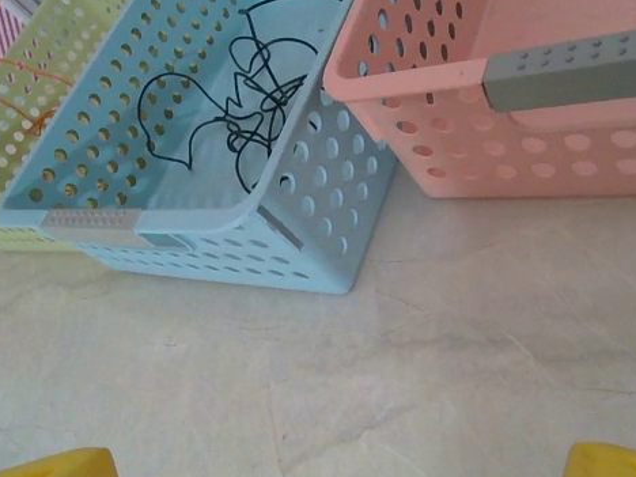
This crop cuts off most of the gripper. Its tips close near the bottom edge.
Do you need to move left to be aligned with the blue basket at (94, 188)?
Yep
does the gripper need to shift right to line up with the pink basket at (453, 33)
Yep
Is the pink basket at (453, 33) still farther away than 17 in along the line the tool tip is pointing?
Nope
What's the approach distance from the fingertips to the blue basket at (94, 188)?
Approximately 26.6 cm
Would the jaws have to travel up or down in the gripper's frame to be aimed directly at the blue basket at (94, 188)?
Down
